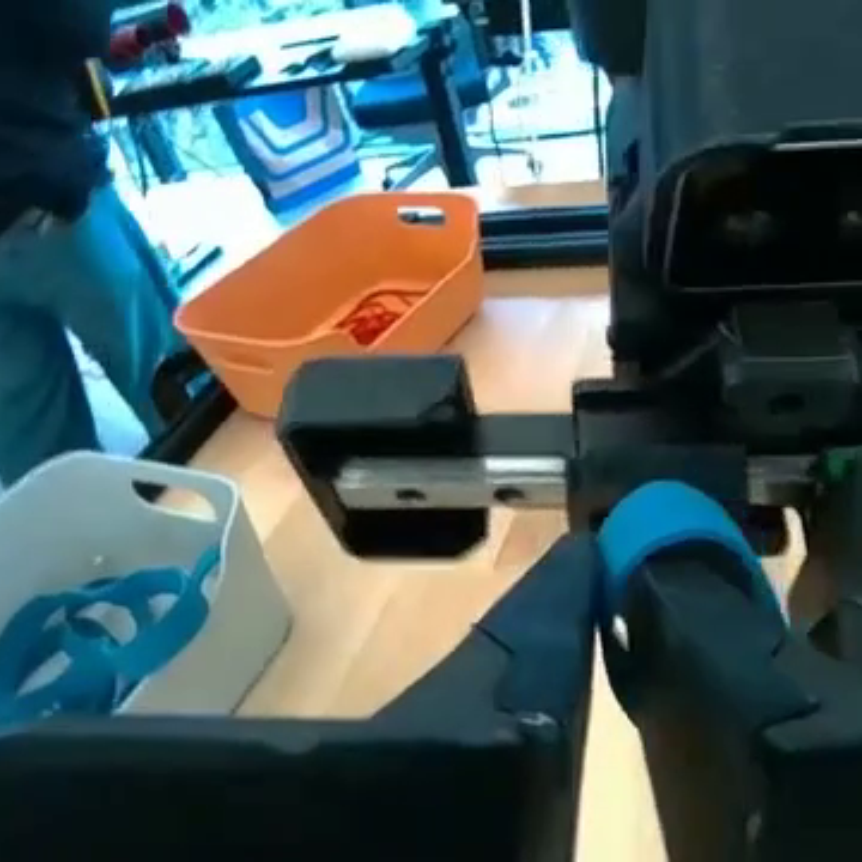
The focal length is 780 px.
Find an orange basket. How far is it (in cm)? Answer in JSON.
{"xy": [365, 286], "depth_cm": 63.0}
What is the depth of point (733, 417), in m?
0.14
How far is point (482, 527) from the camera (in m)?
0.17
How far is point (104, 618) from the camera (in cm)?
39.7
